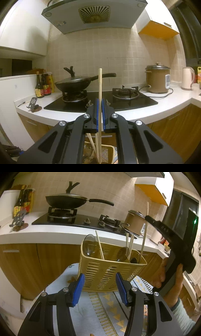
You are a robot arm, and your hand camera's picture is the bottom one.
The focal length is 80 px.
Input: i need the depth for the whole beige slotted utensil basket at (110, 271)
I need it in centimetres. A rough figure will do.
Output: around 18 centimetres
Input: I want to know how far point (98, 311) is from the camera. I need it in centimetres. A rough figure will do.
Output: around 19 centimetres
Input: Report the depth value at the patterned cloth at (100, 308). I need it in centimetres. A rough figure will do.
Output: around 20 centimetres
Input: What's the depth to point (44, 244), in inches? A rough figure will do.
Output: around 11 inches
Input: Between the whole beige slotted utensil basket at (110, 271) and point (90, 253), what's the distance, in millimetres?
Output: around 73 millimetres
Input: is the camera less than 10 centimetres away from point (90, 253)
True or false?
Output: false
